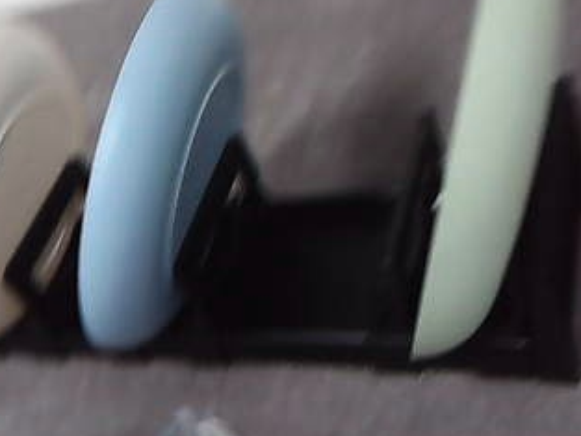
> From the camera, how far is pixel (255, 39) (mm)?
roughly 692 mm
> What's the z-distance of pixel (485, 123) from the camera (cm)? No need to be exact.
roughly 27 cm
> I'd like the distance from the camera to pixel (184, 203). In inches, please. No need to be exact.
roughly 16 in
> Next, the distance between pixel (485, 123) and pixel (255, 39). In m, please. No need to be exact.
roughly 0.44 m
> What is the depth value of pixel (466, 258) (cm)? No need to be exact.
roughly 29 cm
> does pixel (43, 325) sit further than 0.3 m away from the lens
yes
